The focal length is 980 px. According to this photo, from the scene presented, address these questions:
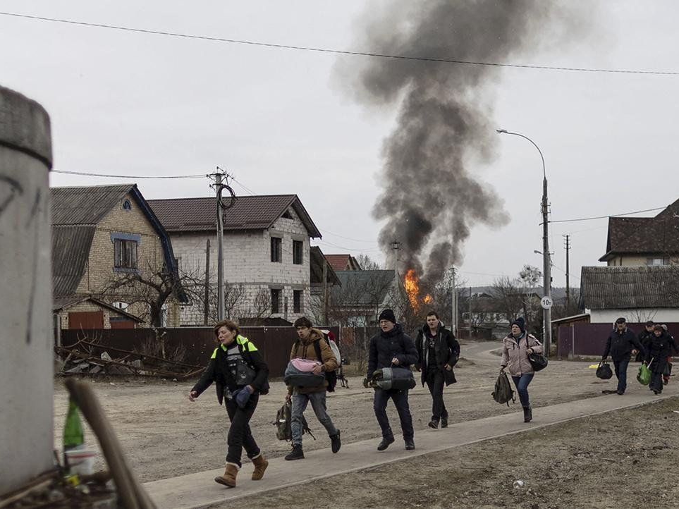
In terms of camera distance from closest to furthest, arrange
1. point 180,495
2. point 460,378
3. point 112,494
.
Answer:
point 112,494, point 180,495, point 460,378

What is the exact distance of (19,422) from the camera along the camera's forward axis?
3950 mm

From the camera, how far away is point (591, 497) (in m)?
8.87

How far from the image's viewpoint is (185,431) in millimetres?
15329

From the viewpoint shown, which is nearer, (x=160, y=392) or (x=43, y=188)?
(x=43, y=188)

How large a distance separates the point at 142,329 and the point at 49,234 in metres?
25.1

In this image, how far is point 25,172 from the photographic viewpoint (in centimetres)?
400

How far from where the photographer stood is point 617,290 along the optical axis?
54302mm

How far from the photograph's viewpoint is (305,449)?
483 inches

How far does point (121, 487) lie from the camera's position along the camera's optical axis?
386 centimetres

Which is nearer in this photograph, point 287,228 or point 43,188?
point 43,188

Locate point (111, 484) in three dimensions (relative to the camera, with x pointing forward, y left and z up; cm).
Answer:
(398, 93, -94)

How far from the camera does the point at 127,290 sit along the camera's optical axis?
38.1 meters

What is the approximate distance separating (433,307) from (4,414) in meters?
50.5

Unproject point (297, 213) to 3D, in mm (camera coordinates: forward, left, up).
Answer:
(51163, 2208, 2152)

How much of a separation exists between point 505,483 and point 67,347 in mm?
20275

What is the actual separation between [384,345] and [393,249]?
39.1m

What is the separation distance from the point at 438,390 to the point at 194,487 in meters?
5.48

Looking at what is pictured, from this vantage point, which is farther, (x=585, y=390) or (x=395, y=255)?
(x=395, y=255)

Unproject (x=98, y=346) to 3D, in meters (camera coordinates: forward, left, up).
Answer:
(28.25, 6.97, -2.66)

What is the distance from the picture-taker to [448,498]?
344 inches

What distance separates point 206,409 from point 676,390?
9.80 m

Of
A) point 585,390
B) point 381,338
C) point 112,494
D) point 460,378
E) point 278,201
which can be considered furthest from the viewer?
point 278,201
